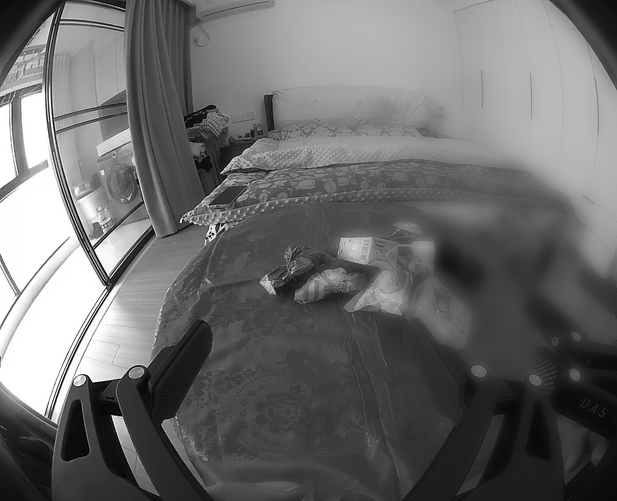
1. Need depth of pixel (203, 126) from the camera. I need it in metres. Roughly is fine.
1.84
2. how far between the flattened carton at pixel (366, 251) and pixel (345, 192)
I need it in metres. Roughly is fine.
0.39
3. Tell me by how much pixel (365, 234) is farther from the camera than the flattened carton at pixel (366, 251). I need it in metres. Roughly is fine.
0.19
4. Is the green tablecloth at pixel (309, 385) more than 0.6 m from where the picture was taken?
Nope.
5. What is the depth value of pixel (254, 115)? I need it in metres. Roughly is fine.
2.19
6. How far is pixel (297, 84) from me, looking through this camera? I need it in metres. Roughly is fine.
2.01
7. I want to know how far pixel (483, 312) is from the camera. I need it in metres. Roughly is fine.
0.29
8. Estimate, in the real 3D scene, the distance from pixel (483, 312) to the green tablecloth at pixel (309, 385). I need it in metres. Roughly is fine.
0.29
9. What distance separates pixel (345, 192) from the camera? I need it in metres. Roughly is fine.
0.66
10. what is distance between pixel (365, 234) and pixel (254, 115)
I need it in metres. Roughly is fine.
2.36
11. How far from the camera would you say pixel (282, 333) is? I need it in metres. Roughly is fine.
0.31
